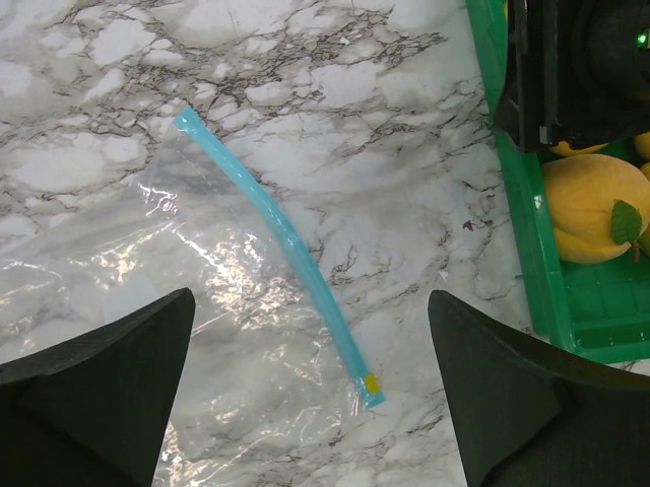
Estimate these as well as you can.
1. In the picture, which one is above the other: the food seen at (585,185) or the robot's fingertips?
The food seen at (585,185) appears above the robot's fingertips in the picture.
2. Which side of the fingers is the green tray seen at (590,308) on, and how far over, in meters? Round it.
The left-right offset of the green tray seen at (590,308) with respect to the end effector is 0.22 m to the right.
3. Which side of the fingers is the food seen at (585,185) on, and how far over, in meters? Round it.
The left-right offset of the food seen at (585,185) with respect to the end effector is 0.17 m to the right.
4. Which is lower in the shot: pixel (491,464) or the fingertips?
Pixel (491,464) is lower in the shot.
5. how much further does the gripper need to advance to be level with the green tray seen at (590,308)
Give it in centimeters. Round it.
The green tray seen at (590,308) lies ahead of the gripper tips, along the gripper axis, by 8 cm.
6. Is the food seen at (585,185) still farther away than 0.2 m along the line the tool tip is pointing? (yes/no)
No
